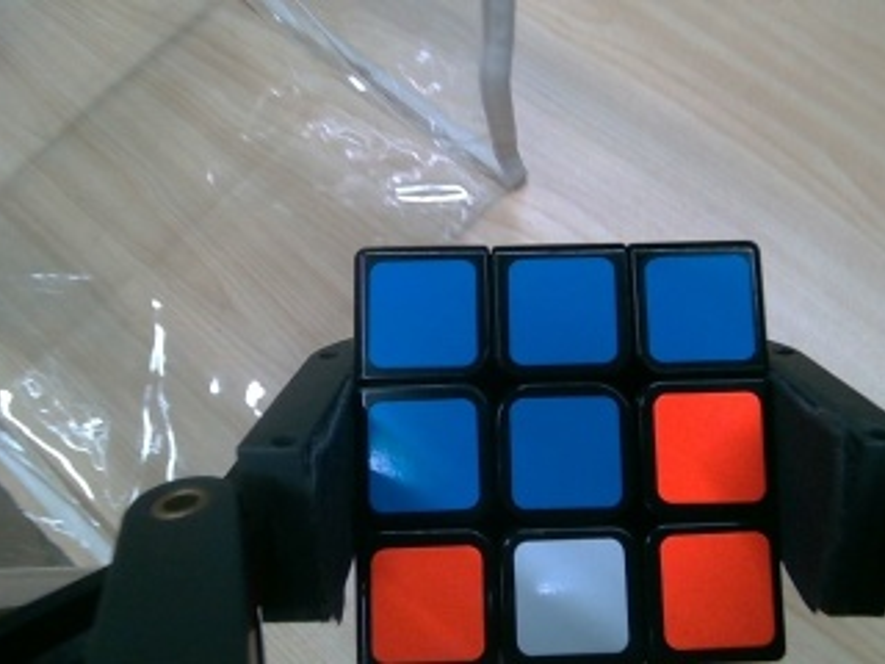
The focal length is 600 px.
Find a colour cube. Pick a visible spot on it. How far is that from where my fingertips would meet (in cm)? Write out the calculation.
Where the fingertips would meet: at (543, 378), depth ≈ 11.2 cm
Colour cube: at (568, 540), depth ≈ 8.3 cm
Ahead = object depth − fingertip depth = 8.3 − 11.2 = -2.9 cm
Right of the fingertips ≈ 0.1 cm
Down from the fingertips ≈ 2.0 cm
Distance = √(ahead² + right² + down²) = √((-2.9)² + 0.1² + 2.0²) = 3.5 cm
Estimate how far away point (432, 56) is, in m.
0.305
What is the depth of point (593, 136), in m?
0.289
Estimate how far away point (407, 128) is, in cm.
29.4
